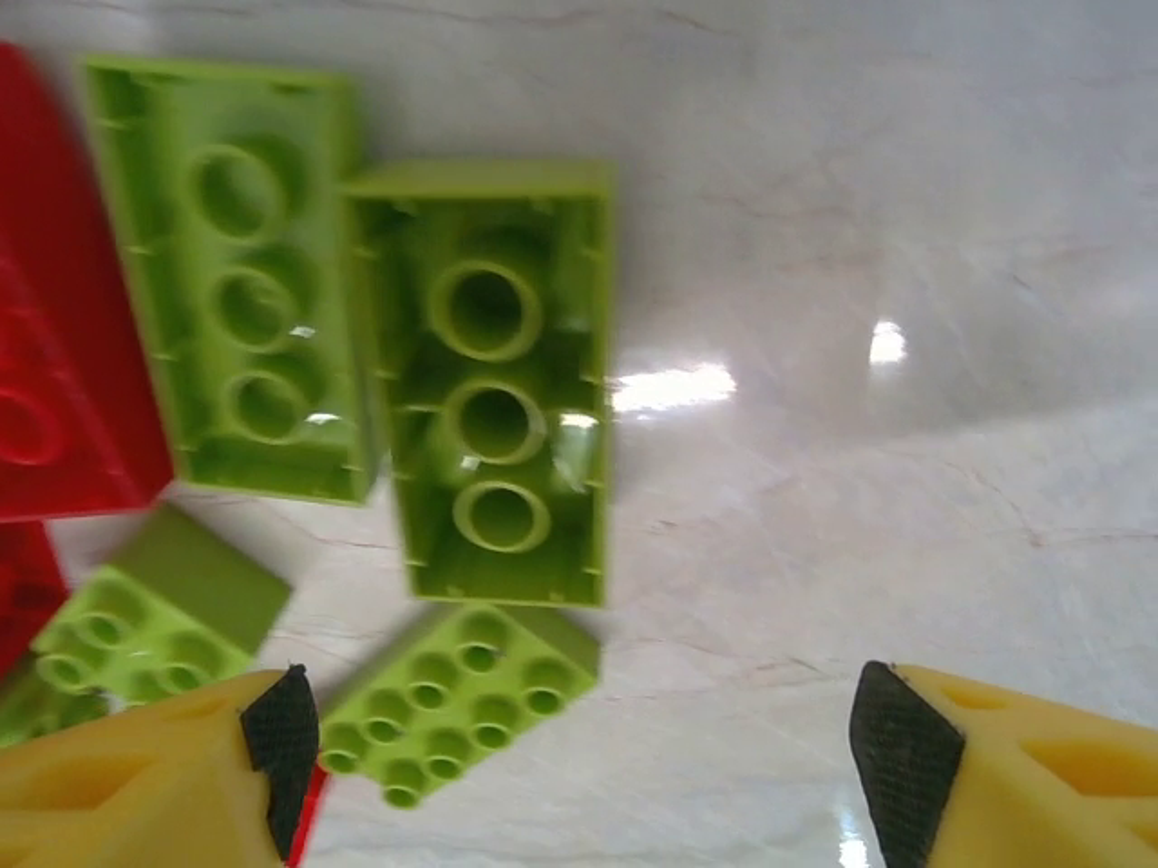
Reading the photo as a north-up map, which of the lime brick at x=476, y=669 or the red lego at x=82, y=442 would you reach first when walking in from its northern edge? Answer: The red lego.
If the red lego at x=82, y=442 drifted to the left in the image, would it gain clearance from the lime brick at x=476, y=669? Answer: Yes.
If a robot mixed up left and right and fetched what it thought was the right one of the lime brick at x=476, y=669 and the red lego at x=82, y=442 in this image, which would it bring, the red lego at x=82, y=442 or the lime brick at x=476, y=669? Answer: The red lego.
Reading the image line by line, starting at the top like a page of text, which of the lime green lego at x=484, y=257 or the lime brick at x=476, y=669 comes later? Answer: The lime brick.
